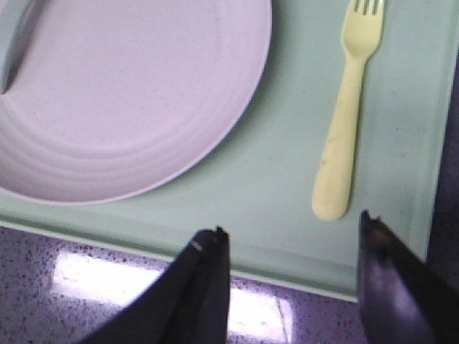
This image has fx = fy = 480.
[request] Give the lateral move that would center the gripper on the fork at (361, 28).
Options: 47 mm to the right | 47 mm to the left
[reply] 47 mm to the right
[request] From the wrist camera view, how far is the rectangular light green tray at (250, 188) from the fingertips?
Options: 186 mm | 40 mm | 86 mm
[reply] 186 mm
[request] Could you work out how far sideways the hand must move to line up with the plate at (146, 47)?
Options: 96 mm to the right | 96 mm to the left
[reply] 96 mm to the left
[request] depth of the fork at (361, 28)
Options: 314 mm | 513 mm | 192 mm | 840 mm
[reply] 314 mm
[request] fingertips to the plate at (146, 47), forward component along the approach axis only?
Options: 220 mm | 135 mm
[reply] 220 mm
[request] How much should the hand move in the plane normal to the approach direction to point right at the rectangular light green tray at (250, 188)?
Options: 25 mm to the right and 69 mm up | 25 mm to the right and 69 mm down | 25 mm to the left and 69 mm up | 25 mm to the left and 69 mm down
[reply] 25 mm to the left and 69 mm down
